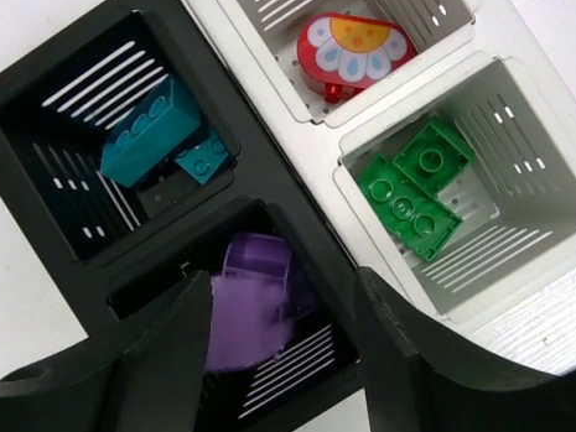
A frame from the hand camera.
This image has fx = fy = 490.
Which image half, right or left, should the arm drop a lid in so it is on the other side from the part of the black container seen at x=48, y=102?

right

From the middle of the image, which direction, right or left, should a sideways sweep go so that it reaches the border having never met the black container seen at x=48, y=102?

right

